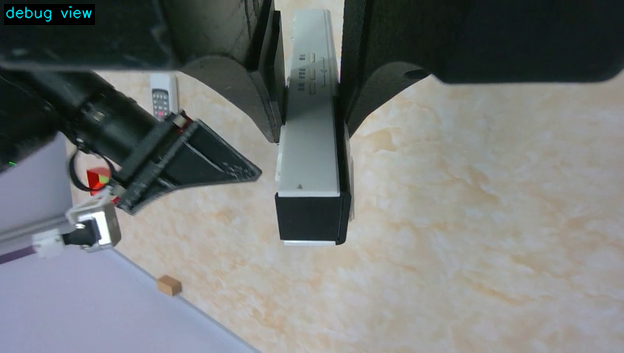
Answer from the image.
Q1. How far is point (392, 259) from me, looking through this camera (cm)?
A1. 42.1 cm.

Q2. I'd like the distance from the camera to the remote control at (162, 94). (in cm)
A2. 54.3 cm.

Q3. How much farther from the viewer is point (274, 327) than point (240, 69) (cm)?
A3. 49.7 cm.

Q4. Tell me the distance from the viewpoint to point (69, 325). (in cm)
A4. 61.9 cm.

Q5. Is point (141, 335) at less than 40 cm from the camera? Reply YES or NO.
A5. NO.

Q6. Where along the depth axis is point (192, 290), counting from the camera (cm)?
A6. 67.1 cm.

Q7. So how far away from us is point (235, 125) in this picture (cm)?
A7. 50.0 cm.

